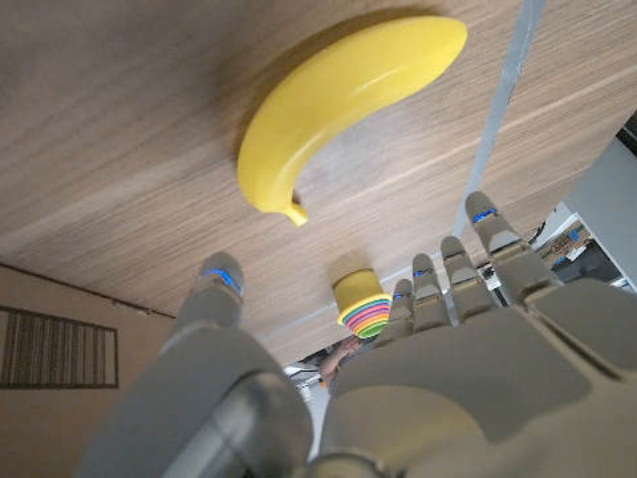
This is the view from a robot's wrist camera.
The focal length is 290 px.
1. What is the distance between the camera and the banana at x=347, y=98?
15.4 centimetres
2. What's the depth of the surface at x=619, y=258 in this frame?
118.5 centimetres
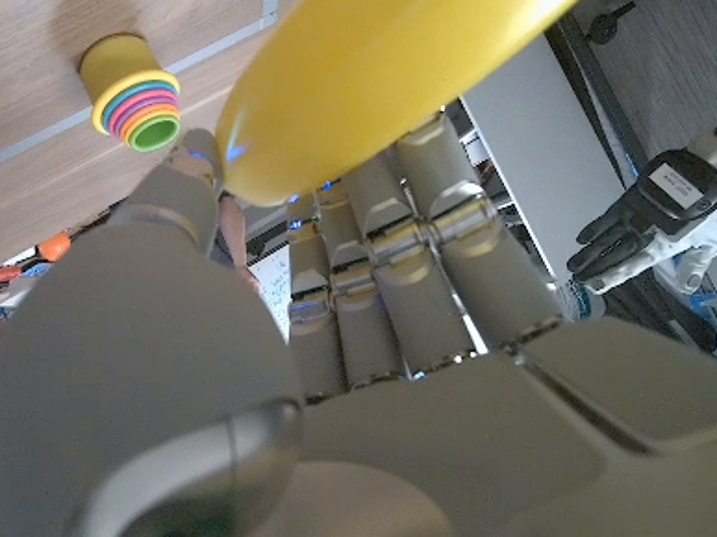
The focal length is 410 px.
3. What is the distance between the camera and the surface at x=556, y=89?
183.9 centimetres
4. What's the depth of the surface at x=471, y=121 in this frame?
181.8 centimetres
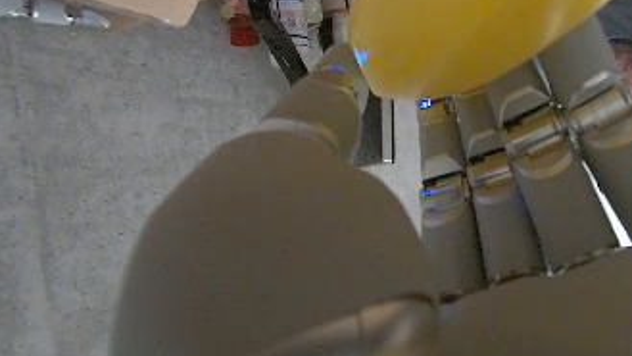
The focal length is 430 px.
5. What is the distance between the camera and the surface at x=20, y=174?
87.4 centimetres
6. What's the depth of the surface at x=112, y=293 in this frame?
96.3 centimetres
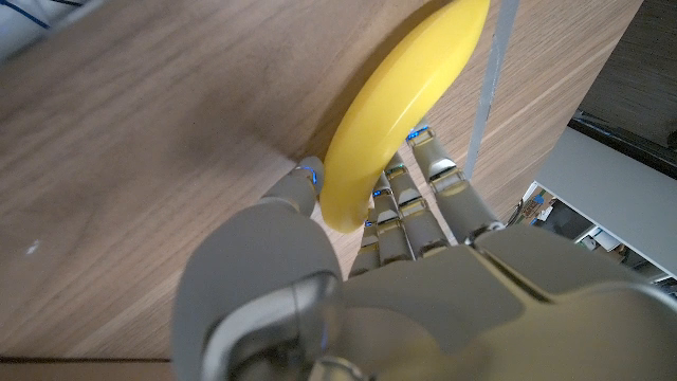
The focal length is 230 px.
7. What is the distance between the camera and the surface at x=153, y=131?
10.2 centimetres
8. What's the depth of the surface at x=464, y=78 in this frame?
18.2 centimetres
